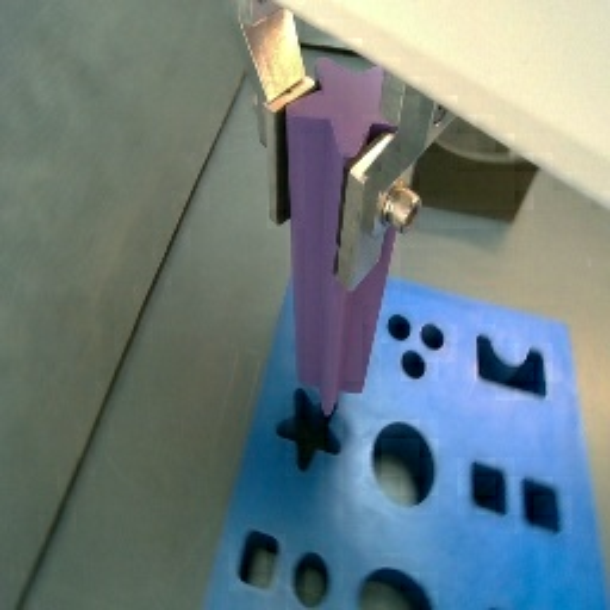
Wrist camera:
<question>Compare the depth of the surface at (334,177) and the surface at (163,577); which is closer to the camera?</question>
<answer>the surface at (334,177)</answer>
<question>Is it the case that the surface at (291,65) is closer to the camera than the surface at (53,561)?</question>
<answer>yes</answer>
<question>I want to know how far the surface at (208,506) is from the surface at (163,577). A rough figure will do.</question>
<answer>47 millimeters</answer>
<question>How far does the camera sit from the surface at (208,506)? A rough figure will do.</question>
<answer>288 millimeters</answer>
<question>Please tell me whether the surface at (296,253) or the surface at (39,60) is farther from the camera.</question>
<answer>the surface at (39,60)</answer>
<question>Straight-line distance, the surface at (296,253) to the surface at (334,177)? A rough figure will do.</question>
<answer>41 millimeters</answer>
